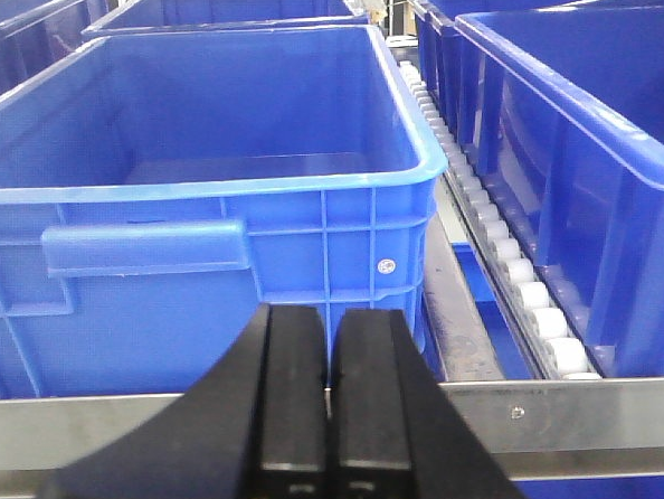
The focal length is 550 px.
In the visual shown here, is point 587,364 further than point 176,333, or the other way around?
point 587,364

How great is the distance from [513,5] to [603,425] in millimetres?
835

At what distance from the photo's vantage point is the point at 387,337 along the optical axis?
0.357ft

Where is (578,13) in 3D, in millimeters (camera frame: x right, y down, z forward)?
(293, -281, 659)

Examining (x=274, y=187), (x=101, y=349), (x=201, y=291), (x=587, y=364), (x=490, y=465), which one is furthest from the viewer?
(x=587, y=364)

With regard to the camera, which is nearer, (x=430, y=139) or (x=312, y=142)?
(x=430, y=139)

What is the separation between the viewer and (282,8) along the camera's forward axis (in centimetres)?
105.7

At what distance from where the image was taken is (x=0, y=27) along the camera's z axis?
70.9 cm

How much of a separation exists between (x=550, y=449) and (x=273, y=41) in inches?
19.38

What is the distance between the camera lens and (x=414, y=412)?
0.088 meters

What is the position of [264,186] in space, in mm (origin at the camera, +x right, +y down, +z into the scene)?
(-34, -32, 278)

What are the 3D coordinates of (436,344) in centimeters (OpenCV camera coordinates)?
(7.2, 6.5, 38.8)

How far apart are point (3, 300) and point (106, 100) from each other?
36.2cm

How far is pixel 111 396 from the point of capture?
35.2 cm

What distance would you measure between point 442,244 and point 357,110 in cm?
24.9

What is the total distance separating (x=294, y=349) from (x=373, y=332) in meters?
0.017

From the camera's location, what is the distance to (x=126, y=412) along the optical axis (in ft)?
1.166

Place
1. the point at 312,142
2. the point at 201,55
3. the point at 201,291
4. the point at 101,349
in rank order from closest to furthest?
the point at 201,291, the point at 101,349, the point at 201,55, the point at 312,142

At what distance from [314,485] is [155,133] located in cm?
65.7

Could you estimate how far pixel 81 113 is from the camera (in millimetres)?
543

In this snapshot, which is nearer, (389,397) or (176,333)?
(389,397)

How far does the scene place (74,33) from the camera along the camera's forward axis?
90.2 centimetres

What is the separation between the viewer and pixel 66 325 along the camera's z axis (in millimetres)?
326
